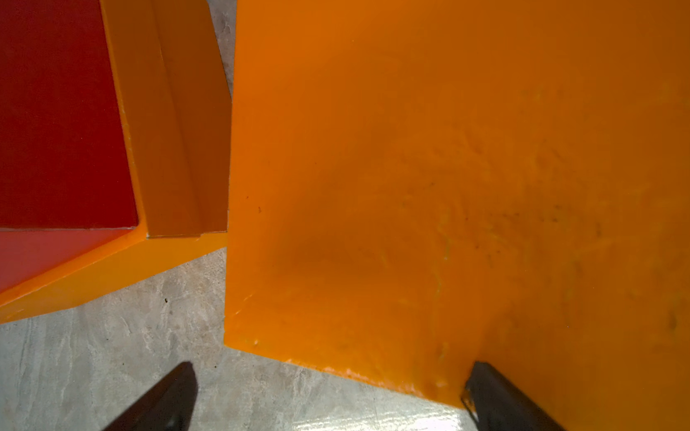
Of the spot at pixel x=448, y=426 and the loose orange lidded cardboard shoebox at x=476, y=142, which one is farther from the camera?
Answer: The spot at pixel x=448, y=426 is further.
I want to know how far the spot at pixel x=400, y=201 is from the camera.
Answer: Roughly 0.111 m.
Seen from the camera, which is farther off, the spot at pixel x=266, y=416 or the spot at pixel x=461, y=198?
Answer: the spot at pixel x=266, y=416
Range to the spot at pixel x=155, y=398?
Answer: Depth: 0.074 m.
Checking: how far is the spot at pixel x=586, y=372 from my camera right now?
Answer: Roughly 0.091 m from the viewpoint.
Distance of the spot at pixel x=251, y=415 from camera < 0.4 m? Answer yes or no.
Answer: Yes.
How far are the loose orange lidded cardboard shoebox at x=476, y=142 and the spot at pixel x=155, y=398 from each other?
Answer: Just about 0.127 m.
